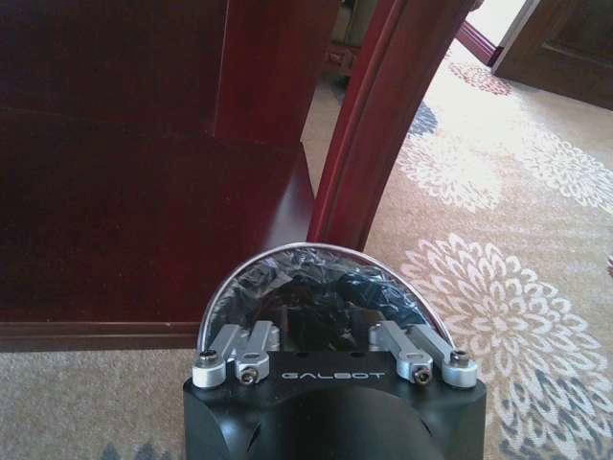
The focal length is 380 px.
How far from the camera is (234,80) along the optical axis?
697 millimetres

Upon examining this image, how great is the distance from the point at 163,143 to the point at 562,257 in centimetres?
99.6

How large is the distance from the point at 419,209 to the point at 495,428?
0.506 m

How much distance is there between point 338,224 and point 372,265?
3.49 inches

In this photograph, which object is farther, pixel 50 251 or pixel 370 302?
pixel 50 251

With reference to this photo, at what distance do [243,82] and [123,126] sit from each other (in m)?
0.249

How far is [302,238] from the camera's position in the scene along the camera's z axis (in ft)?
2.160

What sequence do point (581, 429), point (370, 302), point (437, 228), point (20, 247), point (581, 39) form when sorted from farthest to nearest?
1. point (581, 39)
2. point (437, 228)
3. point (581, 429)
4. point (20, 247)
5. point (370, 302)

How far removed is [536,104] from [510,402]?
1577mm

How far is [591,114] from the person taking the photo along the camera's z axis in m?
1.832

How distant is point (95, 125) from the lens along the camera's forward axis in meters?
0.702

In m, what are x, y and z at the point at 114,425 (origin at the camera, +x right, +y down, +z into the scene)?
(-0.234, 0.241, 0.462)

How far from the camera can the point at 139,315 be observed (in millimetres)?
490

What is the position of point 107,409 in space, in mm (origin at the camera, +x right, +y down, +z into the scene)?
(-247, 226, 472)

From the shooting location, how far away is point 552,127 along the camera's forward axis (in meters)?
1.565

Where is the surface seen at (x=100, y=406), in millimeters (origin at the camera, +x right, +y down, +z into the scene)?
(-257, 222, 471)

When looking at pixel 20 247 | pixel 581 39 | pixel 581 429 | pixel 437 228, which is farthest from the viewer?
pixel 581 39

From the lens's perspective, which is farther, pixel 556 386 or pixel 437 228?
pixel 437 228

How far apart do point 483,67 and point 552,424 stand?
5.900ft

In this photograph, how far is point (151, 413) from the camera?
1.580 feet

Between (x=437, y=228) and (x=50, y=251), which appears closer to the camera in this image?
(x=50, y=251)

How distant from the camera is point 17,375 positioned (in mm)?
472

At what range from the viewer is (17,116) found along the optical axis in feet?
2.174
